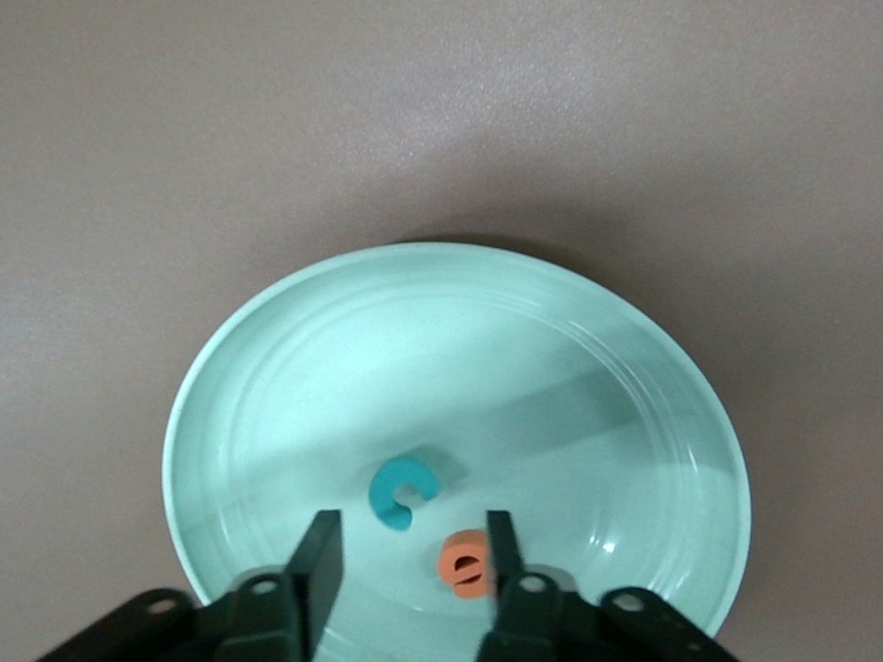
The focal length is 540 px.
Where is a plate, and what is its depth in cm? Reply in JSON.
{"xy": [479, 362], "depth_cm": 17.6}
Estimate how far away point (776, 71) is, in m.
0.149
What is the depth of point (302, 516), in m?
0.201
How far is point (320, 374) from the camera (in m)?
0.183
